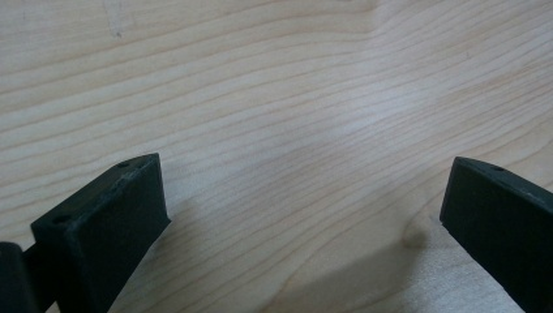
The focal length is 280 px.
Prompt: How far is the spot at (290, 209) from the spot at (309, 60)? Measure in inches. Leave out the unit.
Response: 2.9

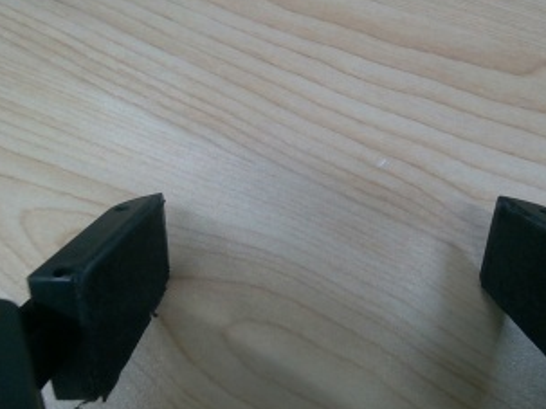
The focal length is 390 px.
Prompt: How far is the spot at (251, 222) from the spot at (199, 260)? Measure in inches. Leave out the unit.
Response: 0.7

